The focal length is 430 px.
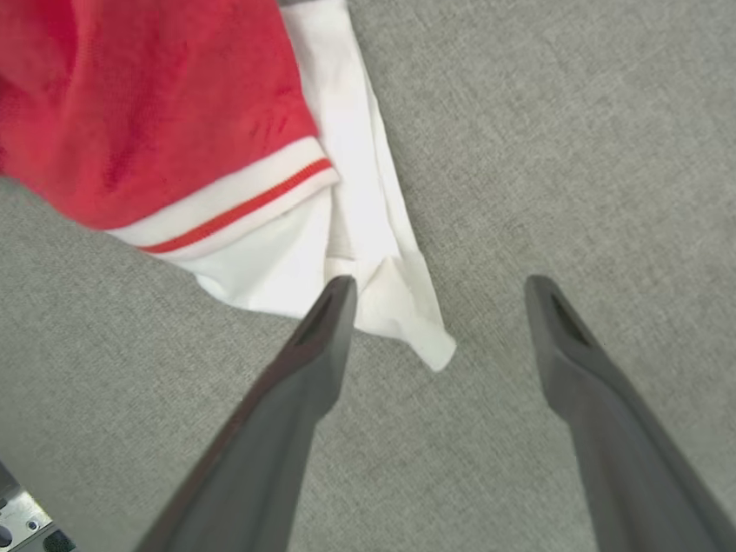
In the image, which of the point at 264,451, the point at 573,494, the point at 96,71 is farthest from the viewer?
the point at 573,494

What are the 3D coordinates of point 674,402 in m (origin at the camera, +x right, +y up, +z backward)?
(0.117, -0.049, -0.146)

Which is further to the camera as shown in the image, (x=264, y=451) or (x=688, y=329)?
(x=688, y=329)

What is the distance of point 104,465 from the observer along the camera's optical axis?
0.587 feet

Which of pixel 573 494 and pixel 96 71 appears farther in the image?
pixel 573 494

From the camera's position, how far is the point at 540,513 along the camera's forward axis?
6.15 inches

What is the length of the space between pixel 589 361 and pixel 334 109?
11.0 cm

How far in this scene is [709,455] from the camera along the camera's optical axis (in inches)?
5.80

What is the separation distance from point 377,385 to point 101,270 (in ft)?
0.354

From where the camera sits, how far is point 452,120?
142 millimetres

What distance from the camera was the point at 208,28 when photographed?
120 mm

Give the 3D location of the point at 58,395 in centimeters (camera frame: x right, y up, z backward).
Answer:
(-11.7, -4.5, -17.8)

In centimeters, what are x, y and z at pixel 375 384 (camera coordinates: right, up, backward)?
(0.3, -3.9, -15.6)

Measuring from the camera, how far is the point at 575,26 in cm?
13.7

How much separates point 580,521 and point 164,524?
0.159m

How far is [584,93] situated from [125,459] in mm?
221

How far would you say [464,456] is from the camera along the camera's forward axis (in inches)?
6.14

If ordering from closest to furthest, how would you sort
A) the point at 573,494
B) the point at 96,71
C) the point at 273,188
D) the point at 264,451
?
the point at 264,451 < the point at 96,71 < the point at 273,188 < the point at 573,494

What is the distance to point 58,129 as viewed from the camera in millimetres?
114

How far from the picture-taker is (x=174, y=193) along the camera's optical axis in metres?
0.125

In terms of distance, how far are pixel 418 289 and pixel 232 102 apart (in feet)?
0.264

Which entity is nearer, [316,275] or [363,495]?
[316,275]

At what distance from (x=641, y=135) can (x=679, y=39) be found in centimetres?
4.0
